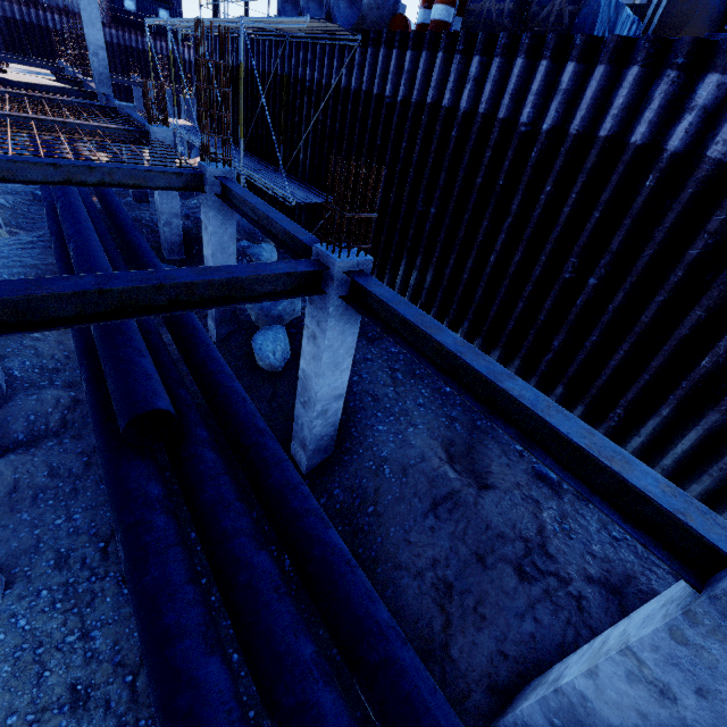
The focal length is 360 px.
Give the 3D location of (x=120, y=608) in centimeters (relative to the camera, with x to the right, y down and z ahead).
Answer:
(-349, 353, 524)

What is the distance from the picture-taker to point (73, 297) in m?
3.40

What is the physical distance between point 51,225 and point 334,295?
11015 millimetres

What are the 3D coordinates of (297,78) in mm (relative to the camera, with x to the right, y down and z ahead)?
(-2189, -9375, 11977)

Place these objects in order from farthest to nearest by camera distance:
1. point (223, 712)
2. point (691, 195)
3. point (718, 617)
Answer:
1. point (691, 195)
2. point (223, 712)
3. point (718, 617)

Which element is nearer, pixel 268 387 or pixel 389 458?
pixel 389 458

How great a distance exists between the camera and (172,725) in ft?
10.2

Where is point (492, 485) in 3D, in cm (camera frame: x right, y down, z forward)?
(226, 214, 637)

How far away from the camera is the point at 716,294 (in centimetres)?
516

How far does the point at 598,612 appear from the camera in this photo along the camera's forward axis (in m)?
4.94

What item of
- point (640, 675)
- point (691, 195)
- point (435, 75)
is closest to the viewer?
point (640, 675)

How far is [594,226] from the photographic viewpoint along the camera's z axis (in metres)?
6.17

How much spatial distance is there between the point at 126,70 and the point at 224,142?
1564 inches

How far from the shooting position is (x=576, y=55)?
5820 millimetres

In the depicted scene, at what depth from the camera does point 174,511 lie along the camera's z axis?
185 inches

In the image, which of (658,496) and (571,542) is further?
(571,542)

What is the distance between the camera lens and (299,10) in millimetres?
11773

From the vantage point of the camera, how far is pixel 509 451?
712 cm

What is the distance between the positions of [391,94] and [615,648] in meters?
10.9

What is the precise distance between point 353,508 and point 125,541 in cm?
357

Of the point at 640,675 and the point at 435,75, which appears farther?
the point at 435,75

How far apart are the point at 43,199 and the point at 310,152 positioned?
30.3 ft

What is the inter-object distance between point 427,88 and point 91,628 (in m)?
11.6
